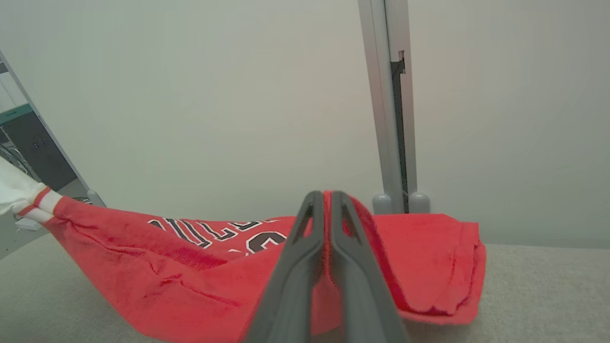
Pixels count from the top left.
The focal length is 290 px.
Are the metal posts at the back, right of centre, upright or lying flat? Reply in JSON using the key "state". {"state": "upright"}
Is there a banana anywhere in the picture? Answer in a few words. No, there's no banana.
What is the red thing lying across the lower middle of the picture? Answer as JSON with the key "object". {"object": "red cloth with lettering, like a sports jersey"}
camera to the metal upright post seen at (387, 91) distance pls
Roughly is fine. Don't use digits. Forty-eight centimetres.
